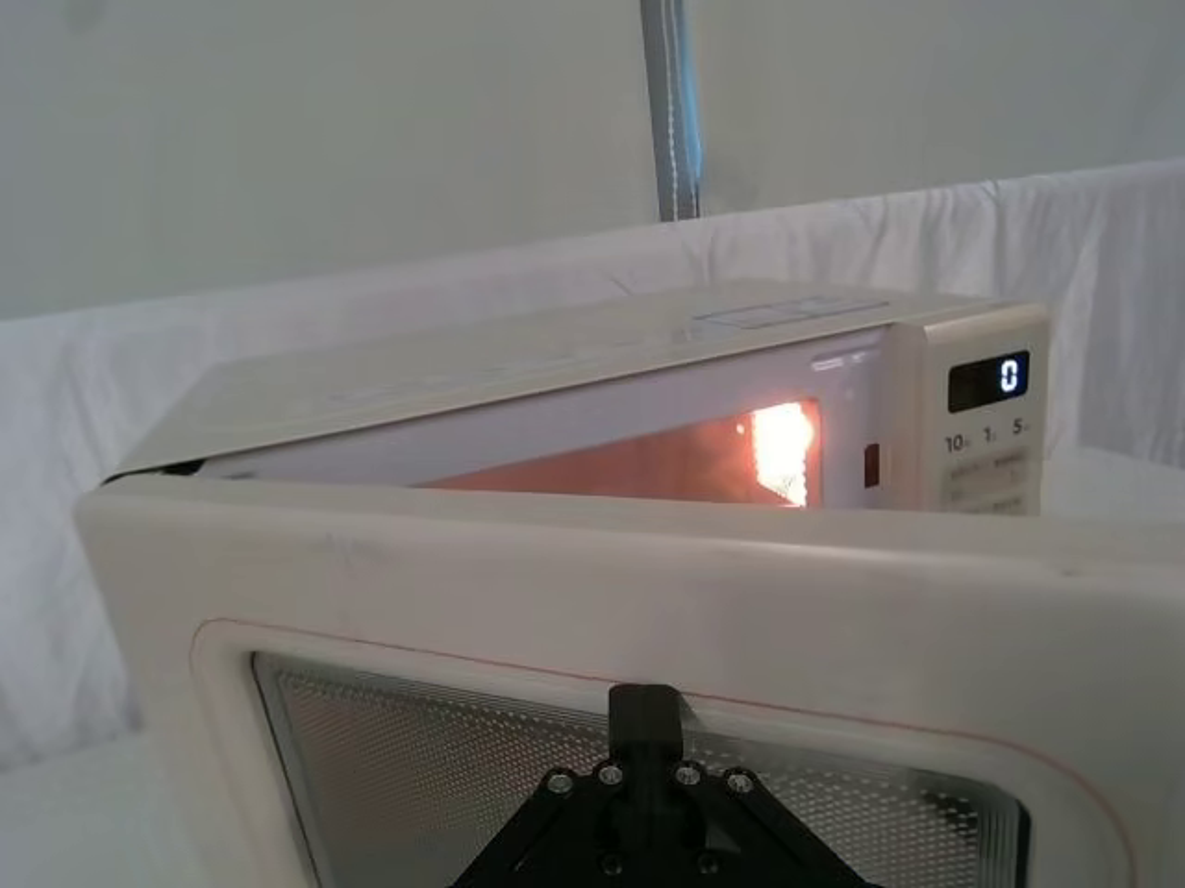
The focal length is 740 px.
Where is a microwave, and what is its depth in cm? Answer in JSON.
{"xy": [797, 396], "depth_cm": 34.5}
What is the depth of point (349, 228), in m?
0.808
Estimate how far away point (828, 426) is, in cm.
35.4
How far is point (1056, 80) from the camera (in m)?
1.073
